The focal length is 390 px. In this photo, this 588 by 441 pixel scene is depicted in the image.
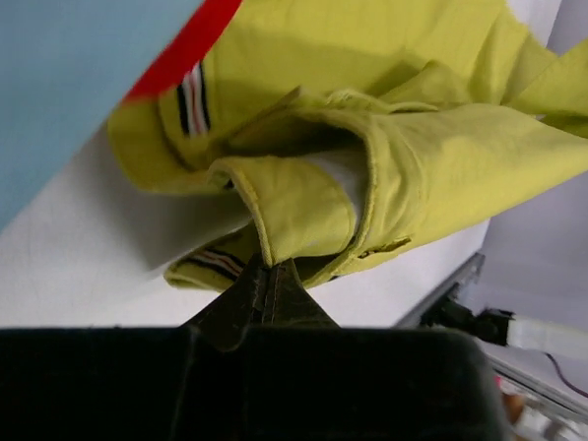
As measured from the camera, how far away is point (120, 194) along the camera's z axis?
0.694ft

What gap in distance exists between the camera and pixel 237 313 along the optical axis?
88 mm

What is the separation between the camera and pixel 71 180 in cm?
19.0

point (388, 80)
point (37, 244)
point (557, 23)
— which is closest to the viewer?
point (37, 244)

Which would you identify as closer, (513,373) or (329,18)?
(329,18)

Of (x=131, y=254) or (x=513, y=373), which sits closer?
(x=131, y=254)

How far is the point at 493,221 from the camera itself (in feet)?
3.407

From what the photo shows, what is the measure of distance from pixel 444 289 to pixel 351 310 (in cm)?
41.8

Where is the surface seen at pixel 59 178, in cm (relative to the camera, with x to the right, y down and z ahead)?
(-11.4, -2.0, 18.5)

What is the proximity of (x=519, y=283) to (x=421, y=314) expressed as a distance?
0.465m

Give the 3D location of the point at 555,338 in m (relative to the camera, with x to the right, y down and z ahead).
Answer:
(0.497, 0.224, 0.736)

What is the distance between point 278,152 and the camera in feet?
0.762

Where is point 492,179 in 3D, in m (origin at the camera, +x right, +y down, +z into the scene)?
(0.121, -0.025, 0.236)

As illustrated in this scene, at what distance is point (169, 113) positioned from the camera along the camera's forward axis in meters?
0.209

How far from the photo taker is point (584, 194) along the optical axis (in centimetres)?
89.5

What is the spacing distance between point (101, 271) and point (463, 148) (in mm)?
218

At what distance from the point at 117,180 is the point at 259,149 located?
81 millimetres

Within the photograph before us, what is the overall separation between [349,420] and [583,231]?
3.672ft

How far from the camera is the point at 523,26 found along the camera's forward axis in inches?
24.10

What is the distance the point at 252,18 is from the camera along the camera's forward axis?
23.4 centimetres

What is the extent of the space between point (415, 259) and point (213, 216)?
437 mm

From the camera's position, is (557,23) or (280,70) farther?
(557,23)

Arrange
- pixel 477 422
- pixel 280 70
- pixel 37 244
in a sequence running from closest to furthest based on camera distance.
pixel 477 422, pixel 37 244, pixel 280 70
